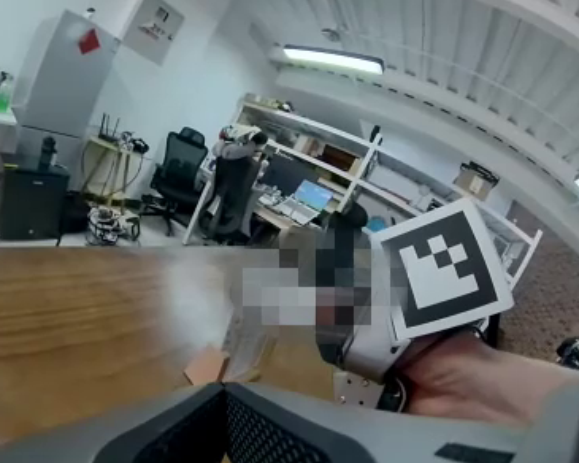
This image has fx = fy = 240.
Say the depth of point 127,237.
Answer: about 1.534 m
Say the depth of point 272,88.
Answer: about 3.855 m
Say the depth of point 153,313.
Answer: about 0.267 m
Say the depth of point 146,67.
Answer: about 1.826 m
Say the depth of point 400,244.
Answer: about 0.140 m
